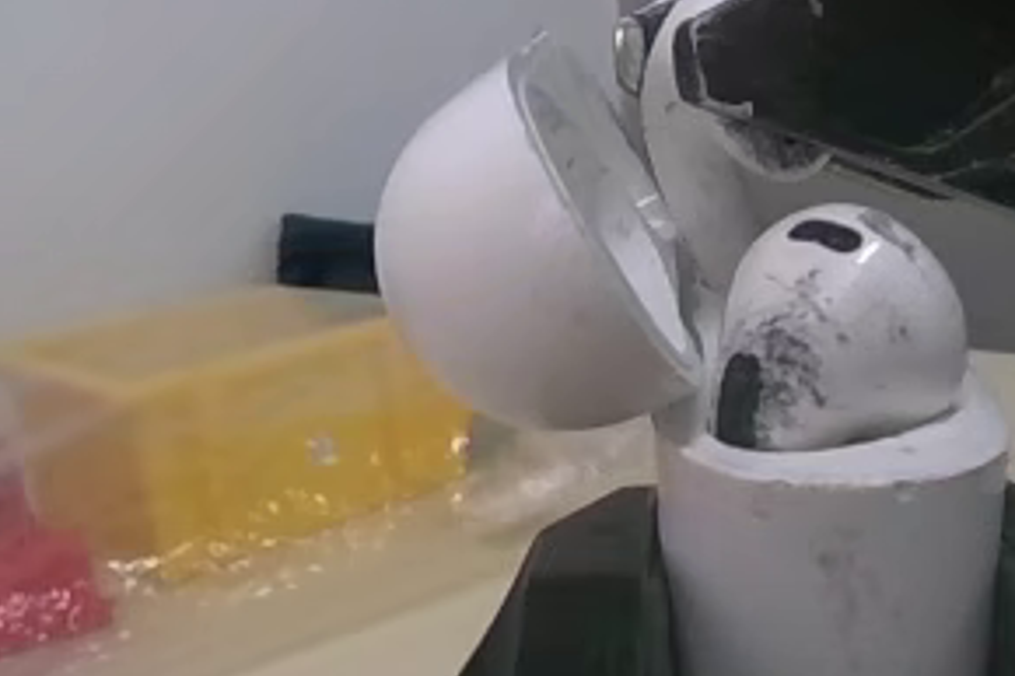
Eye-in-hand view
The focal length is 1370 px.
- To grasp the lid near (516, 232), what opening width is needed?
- 0.017 m
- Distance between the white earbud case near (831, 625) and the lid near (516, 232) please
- About 0.027 m.
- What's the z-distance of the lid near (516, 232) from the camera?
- Looks like 0.073 m.
